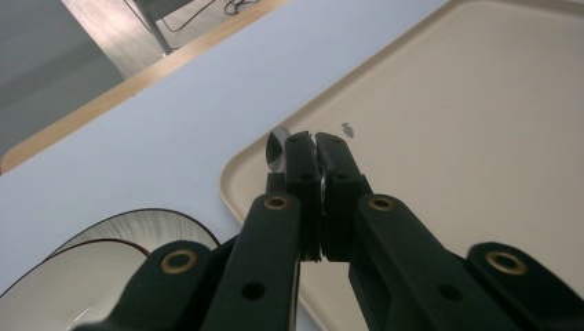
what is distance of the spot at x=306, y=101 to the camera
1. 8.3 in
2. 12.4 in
2
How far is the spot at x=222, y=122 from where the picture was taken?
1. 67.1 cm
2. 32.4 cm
2
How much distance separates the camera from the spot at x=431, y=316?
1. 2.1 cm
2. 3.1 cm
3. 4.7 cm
3
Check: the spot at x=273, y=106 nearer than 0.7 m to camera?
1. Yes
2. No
1
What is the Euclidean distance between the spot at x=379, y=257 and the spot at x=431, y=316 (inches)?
0.7 in
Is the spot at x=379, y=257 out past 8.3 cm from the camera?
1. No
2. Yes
1
